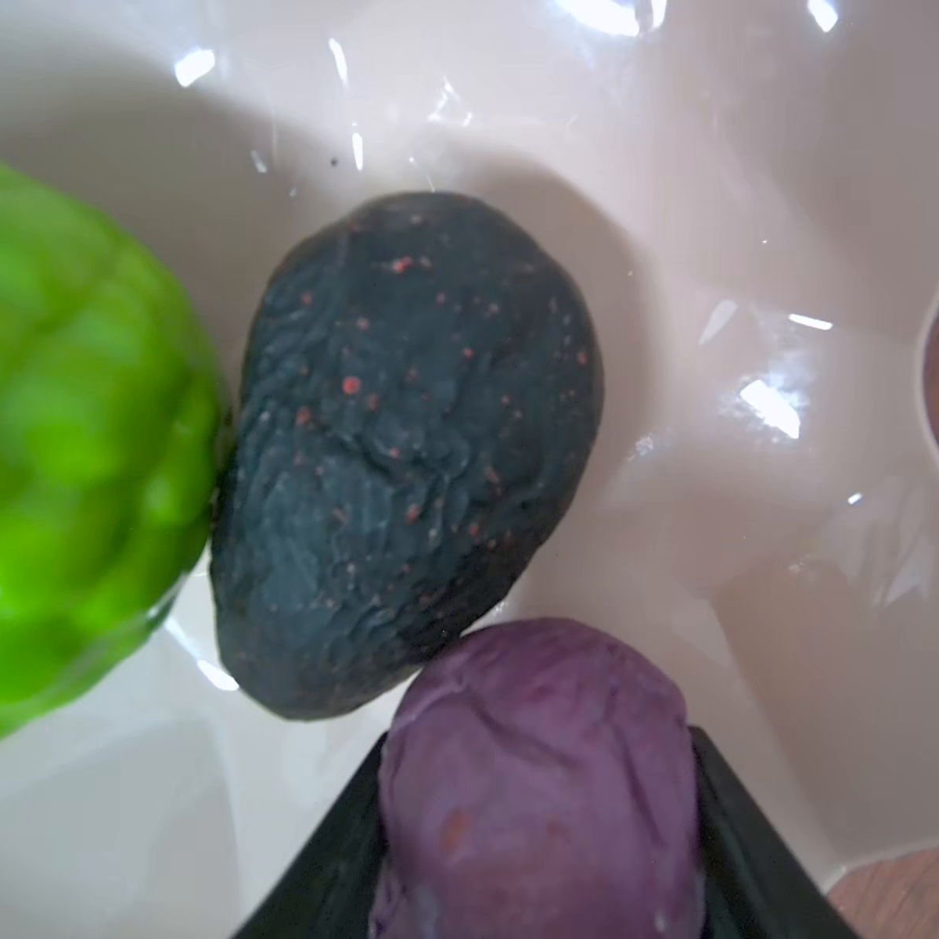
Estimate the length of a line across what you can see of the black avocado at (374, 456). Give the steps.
True size ≈ 5.0 cm
Endpoints: (237, 429), (572, 495)
Size in pixels = √((572 - 237)² + (495 - 429)²) = 341 px
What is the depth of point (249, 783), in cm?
12.0
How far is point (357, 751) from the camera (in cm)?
12.5
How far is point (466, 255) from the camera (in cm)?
7.3
